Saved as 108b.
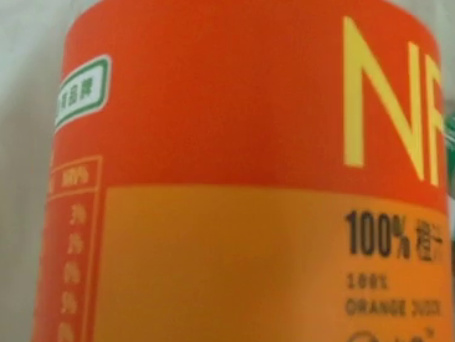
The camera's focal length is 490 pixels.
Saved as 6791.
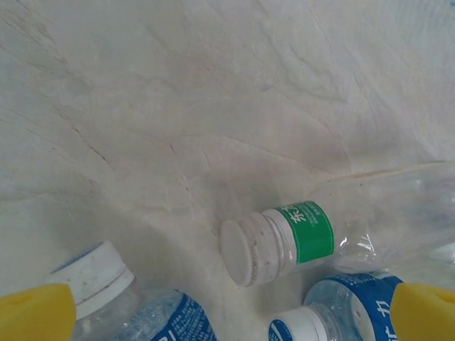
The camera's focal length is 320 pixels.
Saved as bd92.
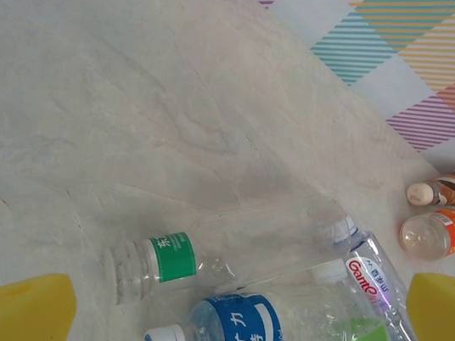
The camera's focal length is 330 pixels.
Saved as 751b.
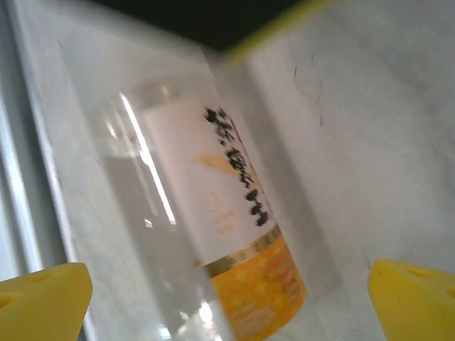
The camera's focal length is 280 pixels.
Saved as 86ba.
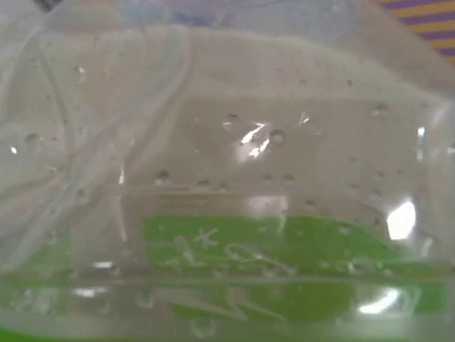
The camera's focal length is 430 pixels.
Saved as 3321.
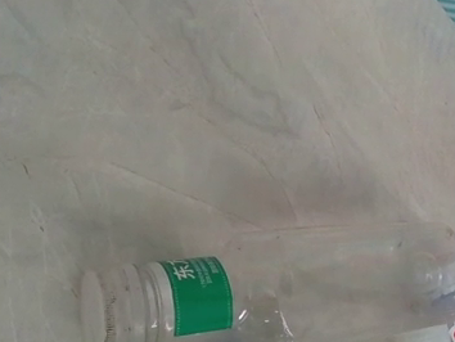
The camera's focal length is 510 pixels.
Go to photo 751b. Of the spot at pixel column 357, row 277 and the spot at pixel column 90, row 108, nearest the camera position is the spot at pixel column 357, row 277.
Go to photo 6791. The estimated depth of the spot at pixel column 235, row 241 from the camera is 175 mm.
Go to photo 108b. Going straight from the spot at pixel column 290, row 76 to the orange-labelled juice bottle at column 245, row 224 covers 18 mm.
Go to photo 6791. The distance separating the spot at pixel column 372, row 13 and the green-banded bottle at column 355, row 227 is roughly 239 mm.
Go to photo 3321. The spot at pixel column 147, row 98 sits 277 mm from the camera.
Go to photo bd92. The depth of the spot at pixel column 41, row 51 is 286 mm.
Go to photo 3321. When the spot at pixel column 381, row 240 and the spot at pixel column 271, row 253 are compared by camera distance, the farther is the spot at pixel column 381, row 240.
